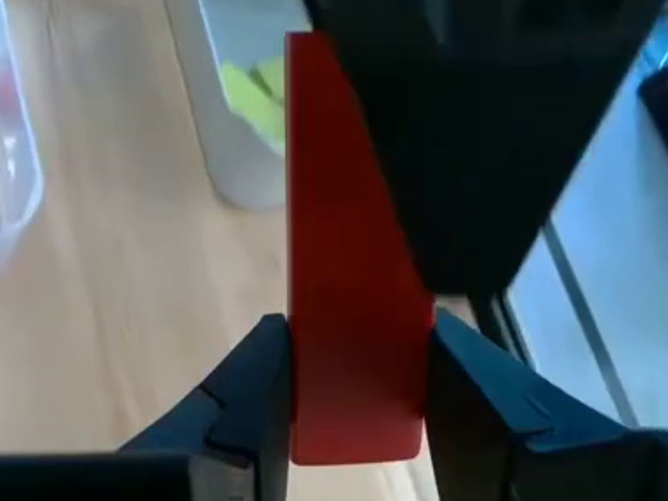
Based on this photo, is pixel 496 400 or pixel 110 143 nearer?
pixel 496 400

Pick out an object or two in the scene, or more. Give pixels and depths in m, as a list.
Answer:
- red bar (347,293): 0.089 m

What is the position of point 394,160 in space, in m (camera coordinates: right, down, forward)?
(0.007, -0.010, 0.066)

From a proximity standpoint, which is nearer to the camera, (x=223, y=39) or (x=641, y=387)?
(x=223, y=39)

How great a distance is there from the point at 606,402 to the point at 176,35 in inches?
68.10

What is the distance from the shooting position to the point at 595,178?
2090 mm

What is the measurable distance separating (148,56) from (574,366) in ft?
5.394

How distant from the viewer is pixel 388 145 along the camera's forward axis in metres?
0.065

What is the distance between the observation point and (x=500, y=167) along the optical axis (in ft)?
0.215

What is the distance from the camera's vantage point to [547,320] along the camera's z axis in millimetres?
1705

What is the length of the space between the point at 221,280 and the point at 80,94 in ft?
0.451

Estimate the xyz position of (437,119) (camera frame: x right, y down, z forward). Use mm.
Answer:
(11, -14, 63)

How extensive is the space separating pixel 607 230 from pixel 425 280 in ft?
7.059

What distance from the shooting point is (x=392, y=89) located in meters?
0.061

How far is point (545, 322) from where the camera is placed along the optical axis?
1698 mm

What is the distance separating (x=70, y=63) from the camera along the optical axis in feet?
1.060

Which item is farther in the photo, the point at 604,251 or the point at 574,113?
the point at 604,251

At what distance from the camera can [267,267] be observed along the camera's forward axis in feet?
1.135
